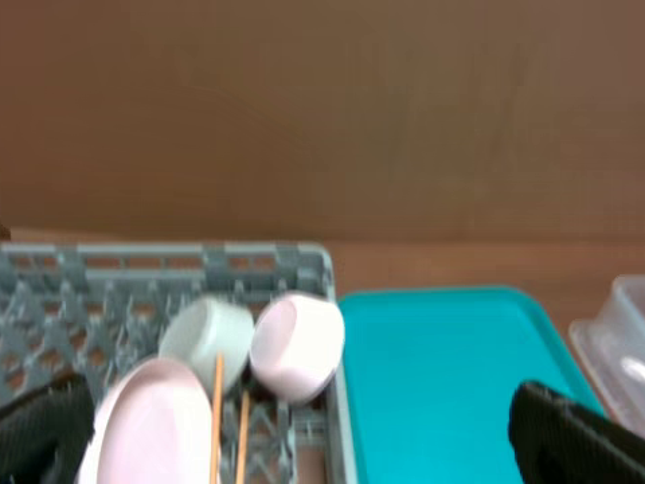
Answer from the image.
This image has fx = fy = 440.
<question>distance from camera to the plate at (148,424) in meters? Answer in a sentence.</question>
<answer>It's roughly 0.350m from the lens.</answer>
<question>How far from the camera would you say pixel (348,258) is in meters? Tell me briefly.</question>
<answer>0.707m from the camera.</answer>
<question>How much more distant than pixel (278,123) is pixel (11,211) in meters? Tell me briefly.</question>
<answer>0.098m behind.</answer>
